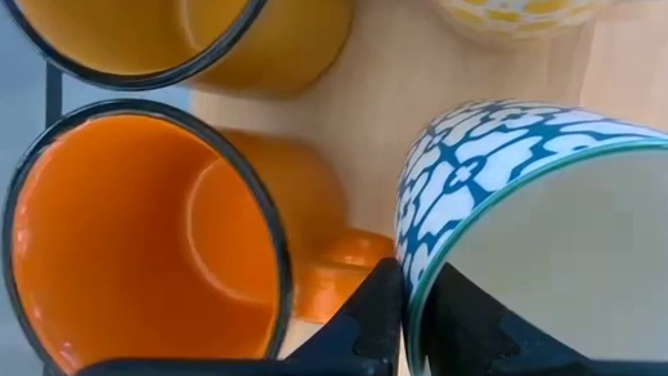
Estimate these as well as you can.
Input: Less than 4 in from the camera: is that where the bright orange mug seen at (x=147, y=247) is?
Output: No
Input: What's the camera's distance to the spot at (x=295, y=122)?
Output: 8.8 in
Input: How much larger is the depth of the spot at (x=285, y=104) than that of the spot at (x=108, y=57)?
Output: 2.6 in
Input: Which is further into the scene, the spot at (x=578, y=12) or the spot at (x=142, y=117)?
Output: The spot at (x=142, y=117)
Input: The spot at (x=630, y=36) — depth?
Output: 11.6 in
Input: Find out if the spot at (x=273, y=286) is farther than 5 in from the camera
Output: Yes
